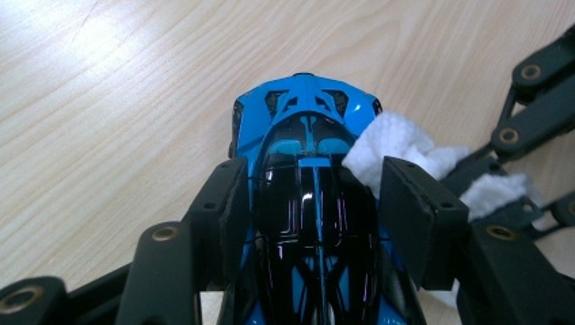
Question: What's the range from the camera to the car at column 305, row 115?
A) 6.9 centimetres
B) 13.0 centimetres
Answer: B) 13.0 centimetres

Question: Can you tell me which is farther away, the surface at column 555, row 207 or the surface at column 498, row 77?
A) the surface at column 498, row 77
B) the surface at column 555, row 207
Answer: A) the surface at column 498, row 77

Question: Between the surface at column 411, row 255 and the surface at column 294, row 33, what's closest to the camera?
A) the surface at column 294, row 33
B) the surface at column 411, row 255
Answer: B) the surface at column 411, row 255

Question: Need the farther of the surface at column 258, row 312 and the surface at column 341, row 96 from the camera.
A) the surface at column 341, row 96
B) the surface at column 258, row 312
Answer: A) the surface at column 341, row 96

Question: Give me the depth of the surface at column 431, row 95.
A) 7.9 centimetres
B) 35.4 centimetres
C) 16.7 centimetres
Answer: C) 16.7 centimetres

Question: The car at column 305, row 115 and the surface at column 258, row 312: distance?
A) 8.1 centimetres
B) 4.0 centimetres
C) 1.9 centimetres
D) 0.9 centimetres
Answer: A) 8.1 centimetres

